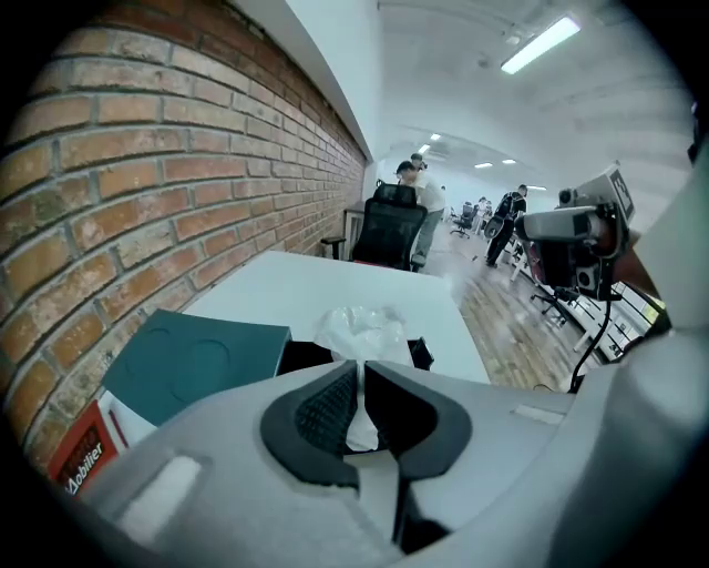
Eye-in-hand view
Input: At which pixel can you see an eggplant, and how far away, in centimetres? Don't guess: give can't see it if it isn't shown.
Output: can't see it
Input: Camera-to-point (468, 172) range? Tell me briefly.
Output: Roughly 371.5 centimetres from the viewpoint.
Input: farther from camera: point (235, 361) or point (451, 287)? Answer in a sentence.
Output: The more distant is point (451, 287).
Input: Where in the image can you see any box? Don't guess: give can't see it if it isn't shown.
Output: (301, 355)
